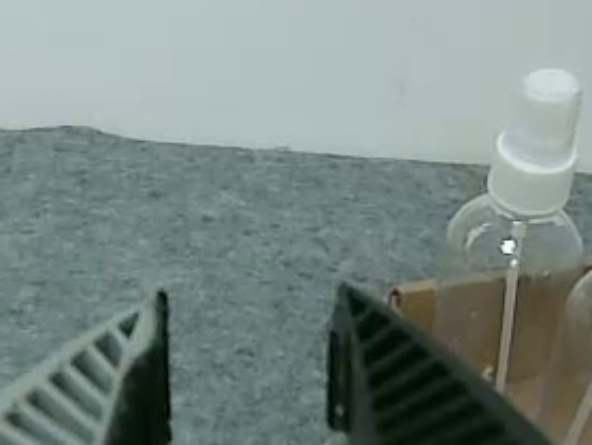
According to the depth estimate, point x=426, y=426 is 10.6 cm from the camera.
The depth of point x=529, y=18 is 58.3 cm.
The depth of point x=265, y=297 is 49.6 cm.
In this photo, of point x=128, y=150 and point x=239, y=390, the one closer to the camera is point x=239, y=390.
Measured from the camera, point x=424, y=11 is 58.4 cm away.
